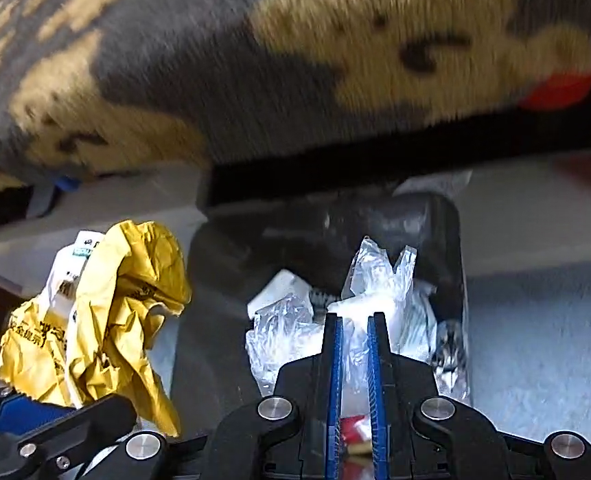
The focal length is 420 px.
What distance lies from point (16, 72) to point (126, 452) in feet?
0.93

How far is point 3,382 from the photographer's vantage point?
154mm

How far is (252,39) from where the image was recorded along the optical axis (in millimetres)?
156

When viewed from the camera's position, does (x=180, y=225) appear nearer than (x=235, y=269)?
No

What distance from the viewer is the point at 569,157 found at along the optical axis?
253mm

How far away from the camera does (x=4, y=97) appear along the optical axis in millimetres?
221

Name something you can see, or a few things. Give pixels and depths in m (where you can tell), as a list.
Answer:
- bin (227, 254): 0.325 m
- clear crumpled plastic bag (378, 278)

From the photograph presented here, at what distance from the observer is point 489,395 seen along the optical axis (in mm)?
394

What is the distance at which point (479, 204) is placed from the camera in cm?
39.3

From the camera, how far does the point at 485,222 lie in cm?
40.2

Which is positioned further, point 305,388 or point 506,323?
point 506,323

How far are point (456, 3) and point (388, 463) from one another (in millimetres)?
149

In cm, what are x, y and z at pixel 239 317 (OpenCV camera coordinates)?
(-4.7, 6.4, 34.7)

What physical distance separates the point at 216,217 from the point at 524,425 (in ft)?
1.21

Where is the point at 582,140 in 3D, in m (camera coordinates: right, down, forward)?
(0.206, -0.072, 0.248)

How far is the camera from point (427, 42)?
0.494 feet

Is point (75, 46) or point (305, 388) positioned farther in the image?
point (75, 46)

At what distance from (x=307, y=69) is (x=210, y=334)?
0.21 m
